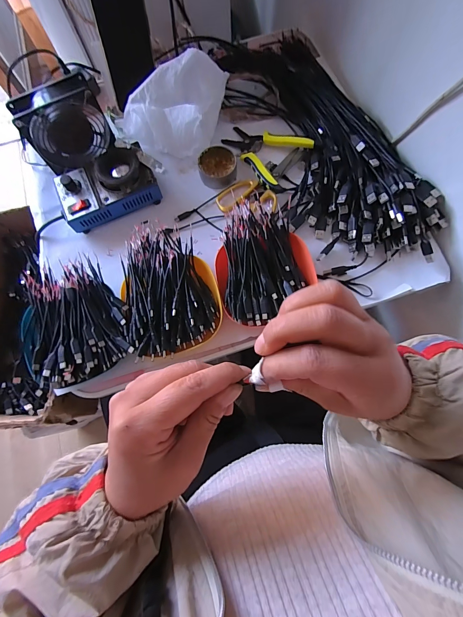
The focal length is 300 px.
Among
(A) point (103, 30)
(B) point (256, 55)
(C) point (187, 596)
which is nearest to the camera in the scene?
(C) point (187, 596)

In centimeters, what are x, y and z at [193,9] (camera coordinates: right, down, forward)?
(-6.9, -54.3, 54.1)

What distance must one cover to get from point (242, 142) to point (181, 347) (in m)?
0.367

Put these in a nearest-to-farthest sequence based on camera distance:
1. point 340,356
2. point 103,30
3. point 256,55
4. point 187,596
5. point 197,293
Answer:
point 340,356, point 187,596, point 197,293, point 103,30, point 256,55

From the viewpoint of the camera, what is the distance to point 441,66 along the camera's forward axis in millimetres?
362

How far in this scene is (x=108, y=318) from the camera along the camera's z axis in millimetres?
407

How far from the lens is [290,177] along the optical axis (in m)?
0.499

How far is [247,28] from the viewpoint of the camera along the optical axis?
905 millimetres

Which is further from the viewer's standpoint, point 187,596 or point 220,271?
point 220,271

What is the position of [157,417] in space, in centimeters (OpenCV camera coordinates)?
(-4.2, 6.2, 16.9)

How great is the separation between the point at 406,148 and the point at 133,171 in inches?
16.58

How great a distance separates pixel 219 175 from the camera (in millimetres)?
494

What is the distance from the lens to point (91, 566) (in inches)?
7.63

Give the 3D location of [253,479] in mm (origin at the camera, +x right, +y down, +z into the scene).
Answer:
(22, 172, 299)

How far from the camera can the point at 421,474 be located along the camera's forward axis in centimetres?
23.9

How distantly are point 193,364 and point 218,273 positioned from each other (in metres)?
0.239

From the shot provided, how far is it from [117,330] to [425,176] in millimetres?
498

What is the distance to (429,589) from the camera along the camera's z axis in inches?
5.79

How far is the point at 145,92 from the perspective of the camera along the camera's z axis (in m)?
0.482

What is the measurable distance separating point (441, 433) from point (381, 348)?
9.8 cm

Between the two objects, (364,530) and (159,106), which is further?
(159,106)

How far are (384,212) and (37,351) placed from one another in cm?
51.9

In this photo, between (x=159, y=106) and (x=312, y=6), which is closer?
(x=159, y=106)
